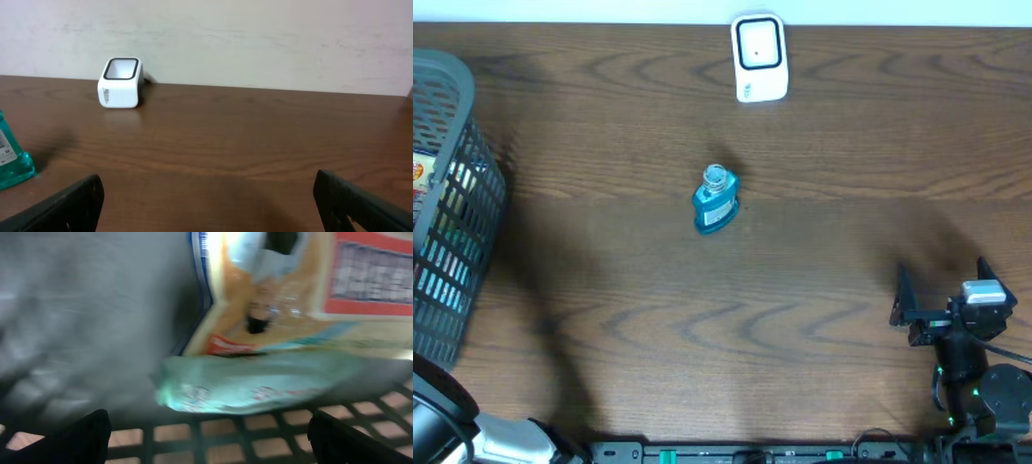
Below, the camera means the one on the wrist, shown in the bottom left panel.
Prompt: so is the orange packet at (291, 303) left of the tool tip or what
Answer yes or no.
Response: no

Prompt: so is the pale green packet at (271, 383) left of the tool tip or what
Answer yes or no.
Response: no

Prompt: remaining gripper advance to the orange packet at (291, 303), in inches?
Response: 1.2 in

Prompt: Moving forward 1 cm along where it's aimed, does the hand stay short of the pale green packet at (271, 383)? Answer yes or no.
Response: yes

